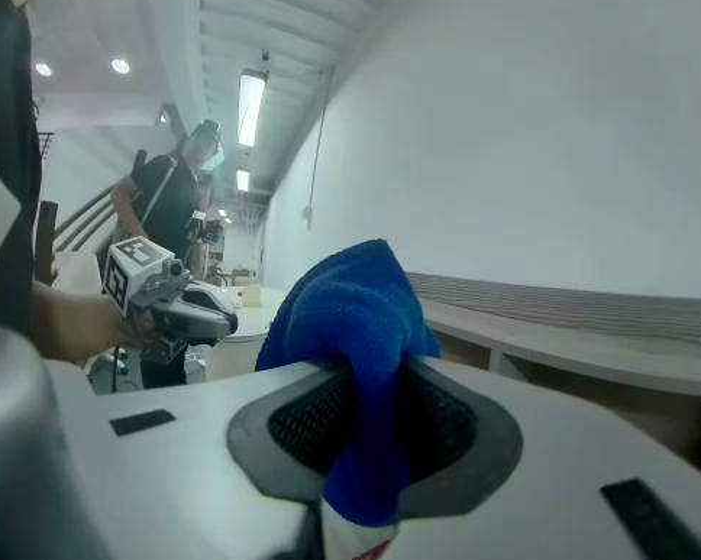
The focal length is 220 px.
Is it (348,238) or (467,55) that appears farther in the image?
(348,238)

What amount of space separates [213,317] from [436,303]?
372 mm

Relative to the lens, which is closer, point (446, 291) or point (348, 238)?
point (446, 291)

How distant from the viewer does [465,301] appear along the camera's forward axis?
1.176 ft

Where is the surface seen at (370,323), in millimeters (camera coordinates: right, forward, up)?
(9, 100, -20)

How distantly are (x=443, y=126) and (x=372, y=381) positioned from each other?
1.816ft

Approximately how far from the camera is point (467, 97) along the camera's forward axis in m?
0.340

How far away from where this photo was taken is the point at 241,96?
4.235 feet

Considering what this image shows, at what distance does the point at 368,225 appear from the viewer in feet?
2.312

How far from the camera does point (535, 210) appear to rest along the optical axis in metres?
0.251

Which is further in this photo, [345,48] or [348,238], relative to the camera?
[345,48]

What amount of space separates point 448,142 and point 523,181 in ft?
0.713

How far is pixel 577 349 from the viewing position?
0.138 meters

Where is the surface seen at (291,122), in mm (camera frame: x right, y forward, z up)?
(-714, 2072, 1737)

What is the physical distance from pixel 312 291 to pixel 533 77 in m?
0.497

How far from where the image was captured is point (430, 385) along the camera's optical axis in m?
0.076

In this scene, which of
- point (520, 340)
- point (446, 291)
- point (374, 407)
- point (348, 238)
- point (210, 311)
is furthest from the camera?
point (348, 238)

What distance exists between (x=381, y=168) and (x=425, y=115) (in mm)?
222

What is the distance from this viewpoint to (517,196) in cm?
27.4

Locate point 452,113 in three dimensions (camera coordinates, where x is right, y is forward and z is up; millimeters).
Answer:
(229, 382, 385)

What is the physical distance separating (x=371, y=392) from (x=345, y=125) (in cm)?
119.4

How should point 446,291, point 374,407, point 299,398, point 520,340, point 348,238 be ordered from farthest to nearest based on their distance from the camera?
point 348,238 → point 446,291 → point 520,340 → point 374,407 → point 299,398

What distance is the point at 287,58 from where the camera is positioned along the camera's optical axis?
125.8cm
